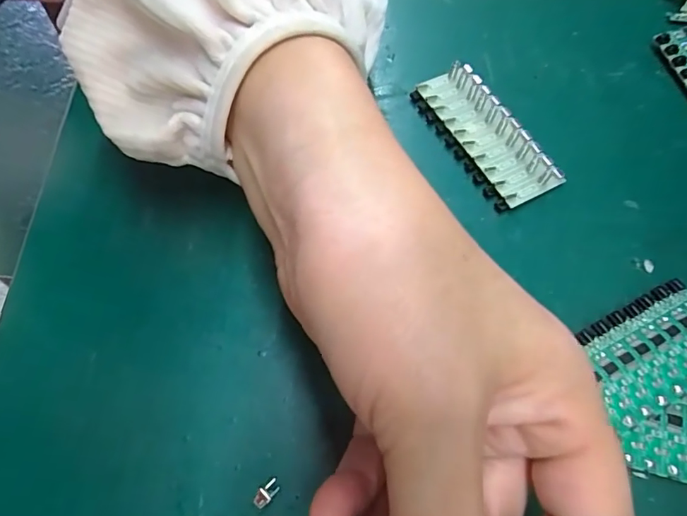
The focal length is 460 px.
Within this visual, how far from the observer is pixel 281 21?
0.469 ft

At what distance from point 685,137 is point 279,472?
245mm

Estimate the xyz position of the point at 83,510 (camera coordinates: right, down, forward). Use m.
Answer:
(-0.091, 0.089, 0.162)

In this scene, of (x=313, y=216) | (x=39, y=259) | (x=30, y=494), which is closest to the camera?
(x=313, y=216)

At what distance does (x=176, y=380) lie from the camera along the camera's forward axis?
181 millimetres

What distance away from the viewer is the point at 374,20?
7.14 inches

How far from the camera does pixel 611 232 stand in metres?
0.207

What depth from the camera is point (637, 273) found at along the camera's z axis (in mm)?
198

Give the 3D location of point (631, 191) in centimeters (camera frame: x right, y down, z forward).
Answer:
(13.4, -3.1, 21.5)

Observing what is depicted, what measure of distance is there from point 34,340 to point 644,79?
0.313m

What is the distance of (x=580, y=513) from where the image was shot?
4.44 inches

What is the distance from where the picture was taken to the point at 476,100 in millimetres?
229

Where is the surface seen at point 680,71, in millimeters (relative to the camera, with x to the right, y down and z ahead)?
(174, -96, 237)

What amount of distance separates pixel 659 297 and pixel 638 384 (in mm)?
41

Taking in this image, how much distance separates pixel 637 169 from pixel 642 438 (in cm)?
12.3

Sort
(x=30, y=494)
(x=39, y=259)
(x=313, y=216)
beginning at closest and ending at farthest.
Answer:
(x=313, y=216)
(x=30, y=494)
(x=39, y=259)

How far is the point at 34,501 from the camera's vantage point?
16.2cm

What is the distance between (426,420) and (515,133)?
0.170 m

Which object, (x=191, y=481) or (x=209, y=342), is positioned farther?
(x=209, y=342)

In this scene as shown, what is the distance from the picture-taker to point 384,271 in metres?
0.102

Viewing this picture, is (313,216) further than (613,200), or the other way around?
(613,200)

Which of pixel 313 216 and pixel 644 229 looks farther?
pixel 644 229

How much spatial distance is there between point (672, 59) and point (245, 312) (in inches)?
9.89
